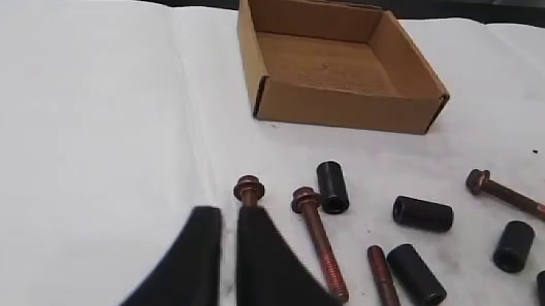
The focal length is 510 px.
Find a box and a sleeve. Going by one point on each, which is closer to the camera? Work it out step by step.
Box: at (346, 103), depth ≈ 39.3 cm
Sleeve: at (330, 187), depth ≈ 32.9 cm
Compare the depths: 32.9 < 39.3
Closer to the camera: sleeve
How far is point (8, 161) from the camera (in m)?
0.323
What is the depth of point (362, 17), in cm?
51.9
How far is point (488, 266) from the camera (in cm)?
31.7
